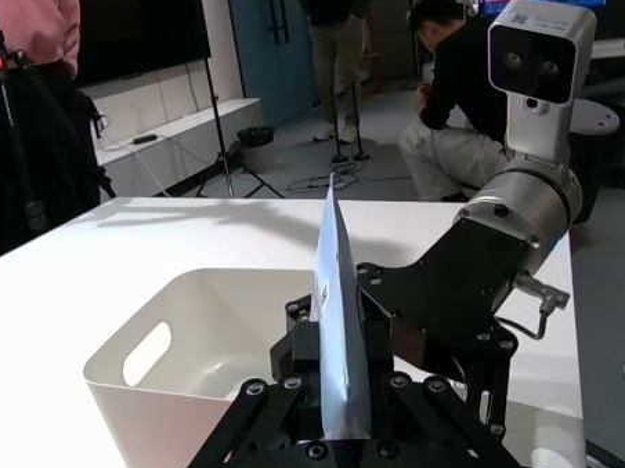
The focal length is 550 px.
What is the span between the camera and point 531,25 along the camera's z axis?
26.7cm

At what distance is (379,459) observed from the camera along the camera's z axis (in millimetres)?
124

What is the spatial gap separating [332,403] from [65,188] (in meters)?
1.442

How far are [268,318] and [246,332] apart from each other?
34 mm

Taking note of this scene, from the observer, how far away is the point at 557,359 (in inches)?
21.64

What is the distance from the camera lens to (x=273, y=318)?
57.3 centimetres

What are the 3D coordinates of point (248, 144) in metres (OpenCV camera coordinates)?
(-0.395, -0.556, 3.335)

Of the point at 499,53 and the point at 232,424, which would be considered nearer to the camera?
the point at 232,424

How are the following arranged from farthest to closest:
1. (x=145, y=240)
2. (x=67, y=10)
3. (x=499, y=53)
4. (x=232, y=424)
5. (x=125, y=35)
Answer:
(x=125, y=35) → (x=67, y=10) → (x=145, y=240) → (x=499, y=53) → (x=232, y=424)

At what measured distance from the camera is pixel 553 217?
0.349 m

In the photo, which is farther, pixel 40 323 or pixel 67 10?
pixel 67 10

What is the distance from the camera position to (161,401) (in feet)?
1.320

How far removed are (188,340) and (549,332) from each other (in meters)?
0.386

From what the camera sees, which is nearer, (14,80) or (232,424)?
(232,424)

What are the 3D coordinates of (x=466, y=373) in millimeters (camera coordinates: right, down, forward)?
(77, 70, 275)

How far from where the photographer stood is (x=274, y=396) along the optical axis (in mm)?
155

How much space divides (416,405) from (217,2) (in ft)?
14.130

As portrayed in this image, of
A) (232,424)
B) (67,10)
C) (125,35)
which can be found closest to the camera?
(232,424)

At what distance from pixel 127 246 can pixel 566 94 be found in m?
0.873

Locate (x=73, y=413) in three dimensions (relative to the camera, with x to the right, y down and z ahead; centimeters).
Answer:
(-25.2, 19.0, 58.6)

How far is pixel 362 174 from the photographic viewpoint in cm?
321.8

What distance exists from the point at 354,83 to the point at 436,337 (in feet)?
11.472

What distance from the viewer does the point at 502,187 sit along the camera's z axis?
36.2 cm
